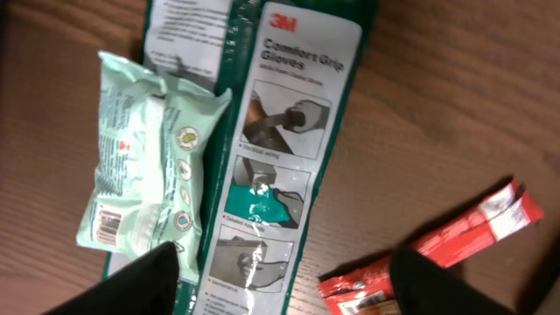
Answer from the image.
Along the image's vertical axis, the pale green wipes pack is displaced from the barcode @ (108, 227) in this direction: up.
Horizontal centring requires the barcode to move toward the right.
